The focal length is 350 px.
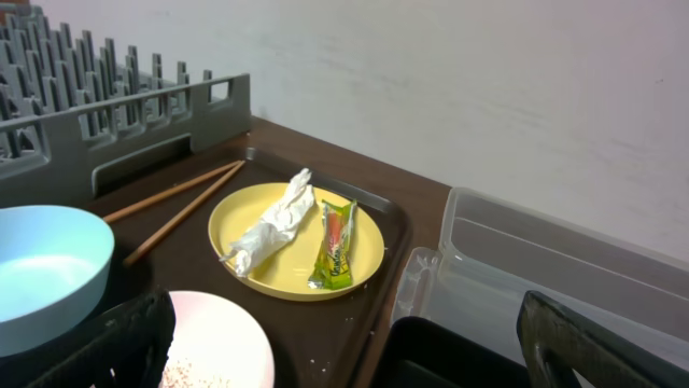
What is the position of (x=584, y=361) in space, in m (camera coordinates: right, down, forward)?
(0.047, 0.033, 0.067)

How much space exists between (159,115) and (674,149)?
0.679 meters

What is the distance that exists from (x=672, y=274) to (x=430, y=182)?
1.067 ft

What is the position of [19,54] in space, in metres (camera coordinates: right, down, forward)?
(-0.562, -0.242, 0.607)

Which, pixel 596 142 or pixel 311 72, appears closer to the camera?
pixel 596 142

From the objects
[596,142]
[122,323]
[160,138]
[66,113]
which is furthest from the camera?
[596,142]

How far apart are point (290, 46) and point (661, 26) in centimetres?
52.1

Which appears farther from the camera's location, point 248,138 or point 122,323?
point 248,138

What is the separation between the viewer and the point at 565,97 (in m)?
0.491

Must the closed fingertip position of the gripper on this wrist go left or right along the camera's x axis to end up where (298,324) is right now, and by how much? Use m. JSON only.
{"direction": "left", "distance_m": 0.035}

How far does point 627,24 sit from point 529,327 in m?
0.535

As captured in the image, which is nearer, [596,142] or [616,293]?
[616,293]

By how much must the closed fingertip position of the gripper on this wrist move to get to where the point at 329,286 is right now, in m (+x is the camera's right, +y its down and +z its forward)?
(-0.010, 0.052, 0.231)

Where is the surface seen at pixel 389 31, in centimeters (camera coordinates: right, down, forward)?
(7.5, -25.1, 54.4)

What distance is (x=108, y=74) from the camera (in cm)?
62.9

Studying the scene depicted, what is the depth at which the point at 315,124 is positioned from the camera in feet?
2.120

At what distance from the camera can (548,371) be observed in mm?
80

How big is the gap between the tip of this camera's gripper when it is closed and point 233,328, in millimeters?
173

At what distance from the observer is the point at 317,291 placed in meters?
0.321

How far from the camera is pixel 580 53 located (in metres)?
0.467

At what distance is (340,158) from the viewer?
1.956 feet

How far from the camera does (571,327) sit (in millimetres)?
72

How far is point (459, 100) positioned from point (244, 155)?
13.38 inches

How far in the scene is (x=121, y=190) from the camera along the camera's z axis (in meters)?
0.391

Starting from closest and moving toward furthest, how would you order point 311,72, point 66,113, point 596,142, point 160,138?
point 66,113 < point 160,138 < point 596,142 < point 311,72

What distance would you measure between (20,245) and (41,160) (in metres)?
0.085

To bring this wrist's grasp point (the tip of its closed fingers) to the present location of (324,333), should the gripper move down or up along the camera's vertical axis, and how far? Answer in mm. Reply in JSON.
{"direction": "down", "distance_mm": 82}
